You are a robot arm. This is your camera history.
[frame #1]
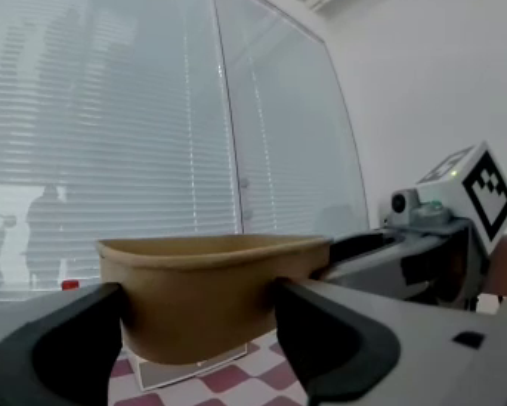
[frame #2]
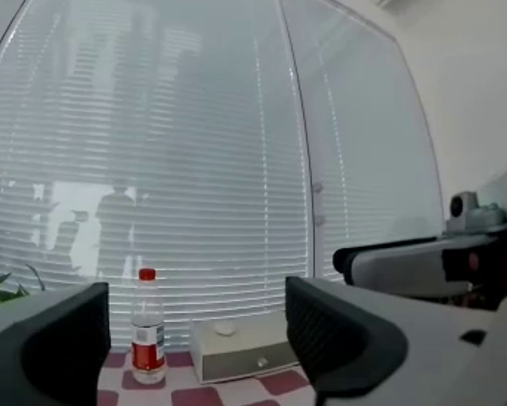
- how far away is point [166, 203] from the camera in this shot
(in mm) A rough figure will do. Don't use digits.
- Five hundred forty-three millimetres.
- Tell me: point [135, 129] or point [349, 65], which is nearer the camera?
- Point [135, 129].
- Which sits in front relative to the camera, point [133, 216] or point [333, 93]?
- Point [133, 216].
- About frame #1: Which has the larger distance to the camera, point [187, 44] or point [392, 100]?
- Point [392, 100].
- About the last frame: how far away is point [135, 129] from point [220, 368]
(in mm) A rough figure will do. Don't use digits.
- Five hundred ninety-seven millimetres.
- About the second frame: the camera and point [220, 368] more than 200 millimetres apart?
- Yes.
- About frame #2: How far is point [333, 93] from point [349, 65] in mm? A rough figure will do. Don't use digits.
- Two hundred eighty-two millimetres.
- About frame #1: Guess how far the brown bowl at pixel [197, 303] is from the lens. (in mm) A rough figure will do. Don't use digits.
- Seventy-nine millimetres.
